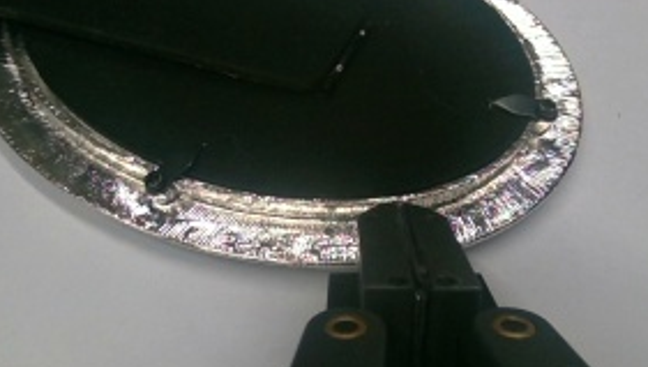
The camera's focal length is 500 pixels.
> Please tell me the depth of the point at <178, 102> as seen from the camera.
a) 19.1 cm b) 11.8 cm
b
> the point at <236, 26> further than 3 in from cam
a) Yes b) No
a
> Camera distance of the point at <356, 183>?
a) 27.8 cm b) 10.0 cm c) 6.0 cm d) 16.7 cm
b
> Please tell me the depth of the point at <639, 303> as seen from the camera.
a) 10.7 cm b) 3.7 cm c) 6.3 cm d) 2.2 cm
a
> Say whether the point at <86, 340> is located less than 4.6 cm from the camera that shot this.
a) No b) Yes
a
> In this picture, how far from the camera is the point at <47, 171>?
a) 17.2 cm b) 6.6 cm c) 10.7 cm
c
